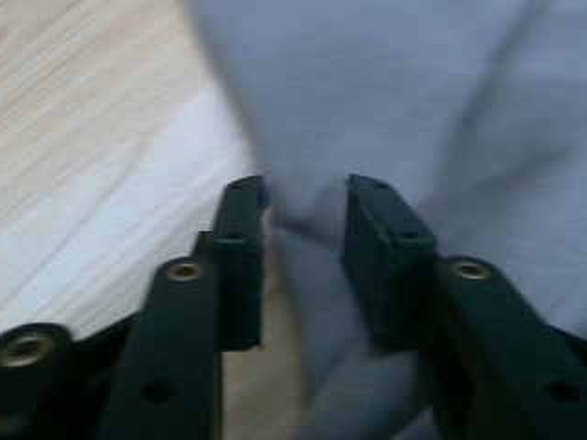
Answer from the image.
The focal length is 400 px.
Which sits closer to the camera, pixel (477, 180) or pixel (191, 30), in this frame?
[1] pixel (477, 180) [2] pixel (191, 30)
1
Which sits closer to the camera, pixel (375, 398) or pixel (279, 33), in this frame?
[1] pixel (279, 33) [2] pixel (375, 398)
2
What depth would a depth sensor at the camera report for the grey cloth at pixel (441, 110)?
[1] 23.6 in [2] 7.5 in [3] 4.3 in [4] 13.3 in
3
